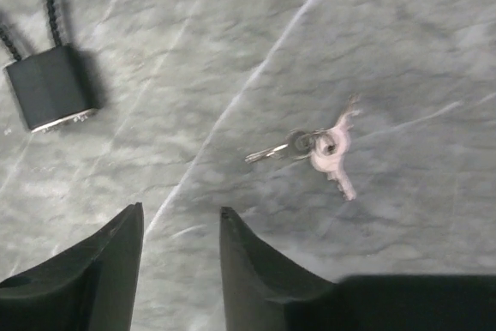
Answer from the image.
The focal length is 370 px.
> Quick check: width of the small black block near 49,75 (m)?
0.034
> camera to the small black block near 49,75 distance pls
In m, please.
0.166
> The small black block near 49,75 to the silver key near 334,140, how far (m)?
0.136
